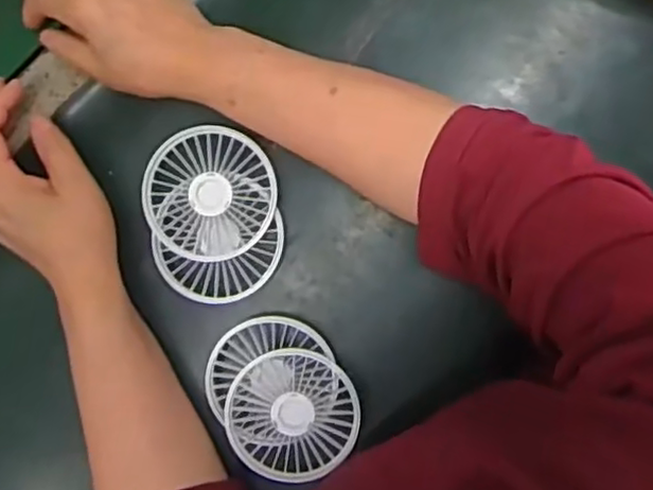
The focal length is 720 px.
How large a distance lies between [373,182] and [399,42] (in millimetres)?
105

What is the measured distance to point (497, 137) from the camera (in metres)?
0.40

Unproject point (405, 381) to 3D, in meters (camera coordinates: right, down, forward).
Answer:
(0.055, 0.095, 0.498)

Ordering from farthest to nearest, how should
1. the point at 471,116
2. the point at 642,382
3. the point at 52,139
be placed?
1. the point at 52,139
2. the point at 471,116
3. the point at 642,382

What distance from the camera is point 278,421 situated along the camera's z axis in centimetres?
48.3

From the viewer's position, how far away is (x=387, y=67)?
0.49 m

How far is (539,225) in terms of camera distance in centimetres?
37.0

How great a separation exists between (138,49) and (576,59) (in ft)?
0.94

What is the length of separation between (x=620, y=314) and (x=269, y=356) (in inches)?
10.16

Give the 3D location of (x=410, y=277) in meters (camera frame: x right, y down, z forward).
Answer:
(0.058, 0.022, 0.490)

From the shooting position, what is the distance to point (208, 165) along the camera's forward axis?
486 mm

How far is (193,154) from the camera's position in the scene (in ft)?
1.59

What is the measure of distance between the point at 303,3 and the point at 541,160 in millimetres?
195

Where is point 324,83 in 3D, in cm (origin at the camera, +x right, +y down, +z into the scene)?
(-0.1, -9.9, 43.9)

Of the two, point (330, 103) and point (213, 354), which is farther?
point (213, 354)

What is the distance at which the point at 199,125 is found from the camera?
0.48m

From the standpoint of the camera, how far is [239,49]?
445 mm

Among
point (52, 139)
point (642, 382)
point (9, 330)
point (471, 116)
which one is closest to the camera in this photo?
point (642, 382)

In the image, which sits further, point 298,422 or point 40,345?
point 40,345

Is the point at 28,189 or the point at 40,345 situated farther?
the point at 40,345

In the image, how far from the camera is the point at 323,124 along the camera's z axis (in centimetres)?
44.2

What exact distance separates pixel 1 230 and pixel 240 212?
14.9 centimetres

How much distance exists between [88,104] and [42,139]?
0.125 feet
